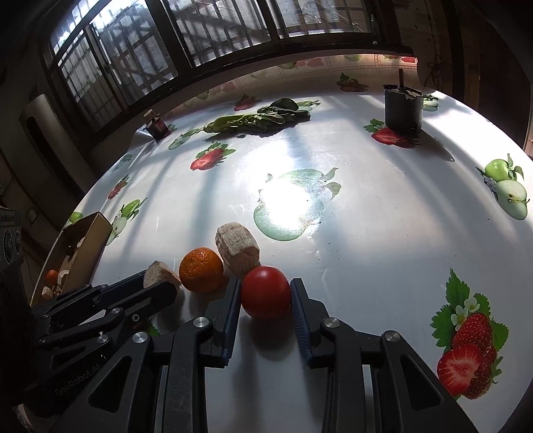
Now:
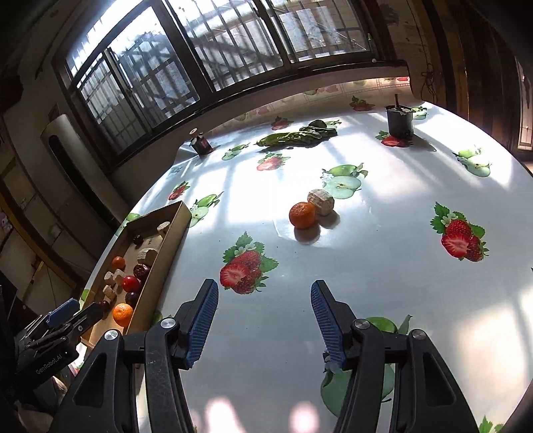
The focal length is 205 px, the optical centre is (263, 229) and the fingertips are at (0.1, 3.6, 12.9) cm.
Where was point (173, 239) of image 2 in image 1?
[85, 260]
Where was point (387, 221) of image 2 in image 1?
[349, 310]
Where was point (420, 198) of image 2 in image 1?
[424, 261]
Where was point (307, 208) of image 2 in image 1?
[203, 267]
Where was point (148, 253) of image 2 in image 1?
[63, 278]
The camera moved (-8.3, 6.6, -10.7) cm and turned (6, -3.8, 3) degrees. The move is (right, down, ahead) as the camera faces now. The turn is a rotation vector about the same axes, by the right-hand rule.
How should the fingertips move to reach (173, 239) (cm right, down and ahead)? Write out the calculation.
Same point in image 1: (85, 260)
Lens distortion: too large to triangulate
Depth by eye ≈ 31.4 cm
Right of the camera ≈ -14.9 cm
Down from the camera ≈ 1.5 cm
From the fingertips = (right, down, depth) - fingertips = (-14.9, 1.5, 31.4) - (0.1, 3.6, 12.9) = (-15.0, -2.1, 18.5) cm
Would closing now pinch that exact spot? no
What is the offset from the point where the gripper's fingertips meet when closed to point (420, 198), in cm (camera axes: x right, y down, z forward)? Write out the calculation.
Same point in image 1: (424, 261)
Lens distortion: too large to triangulate
Depth by eye ≈ 20.6 cm
Right of the camera ≈ 20.4 cm
Down from the camera ≈ -4.1 cm
From the fingertips = (right, down, depth) - fingertips = (20.4, -4.1, 20.6) - (0.1, 3.6, 12.9) = (20.3, -7.7, 7.7) cm
Would closing now pinch that exact spot? no
